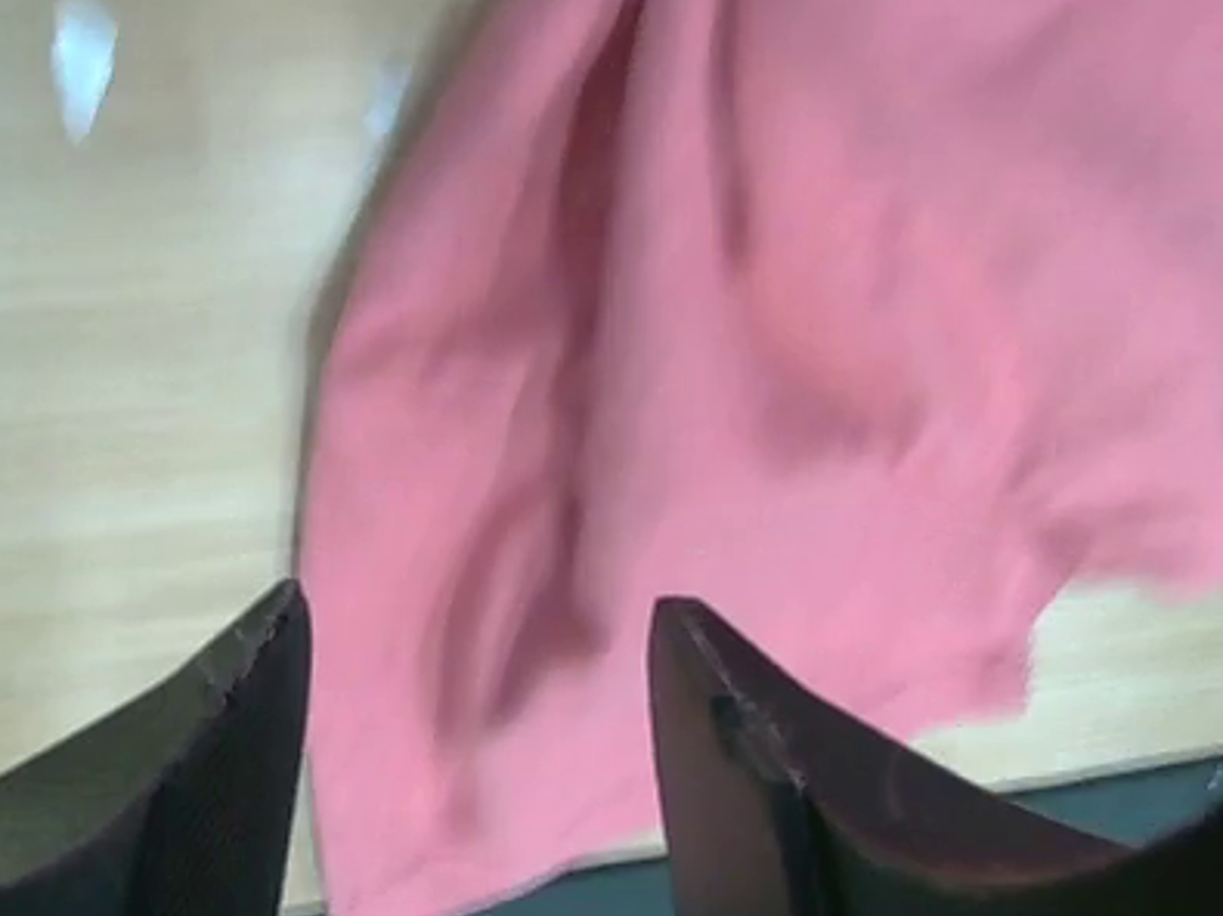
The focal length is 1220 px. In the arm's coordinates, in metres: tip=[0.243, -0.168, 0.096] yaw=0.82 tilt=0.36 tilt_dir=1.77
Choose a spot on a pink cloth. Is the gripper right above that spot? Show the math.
Pink cloth: at (983, 69)
Where the gripper would land: (386, 301)
Offset right in the image ≈ 0.110 m
Offset up in the image ≈ 0.037 m
Image right, in the arm's axes = (cos(yaw), sin(yaw)) = (cos(0.82), sin(0.82)) = (0.682, 0.731)
Image up, in the arm's axes = (-sin(yaw), cos(yaw)) = (-0.731, 0.682)
Move = offset right × image right + offset up × image up = 0.110 × (0.682, 0.731) + 0.037 × (-0.731, 0.682) = (0.048, 0.106) m
New position = tip + move = (0.243, -0.168) + (0.048, 0.106) = (0.291, -0.062) m
Length of the move = √(0.048² + 0.106²) = 0.116 m
Lined up (within 0.02 m)? 0.116 ≥ 0.02, so no
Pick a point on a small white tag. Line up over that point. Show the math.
Small white tag: at (88, 35)
Where the gripper would land: (386, 301)
Offset right in the image ≈ -0.044 m
Offset up in the image ≈ 0.050 m
Image right, in the arm's axes = (cos(yaw), sin(yaw)) = (cos(0.82), sin(0.82)) = (0.682, 0.731)
Image up, in the arm's axes = (-sin(yaw), cos(yaw)) = (-0.731, 0.682)
Move = offset right × image right + offset up × image up = -0.044 × (0.682, 0.731) + 0.050 × (-0.731, 0.682) = (-0.067, 0.002) m
New position = tip + move = (0.243, -0.168) + (-0.067, 0.002) = (0.176, -0.166) m
Length of the move = √((-0.067)² + 0.002²) = 0.067 m
Already lined up (within 0.02 m)? 0.067 ≥ 0.02, so no
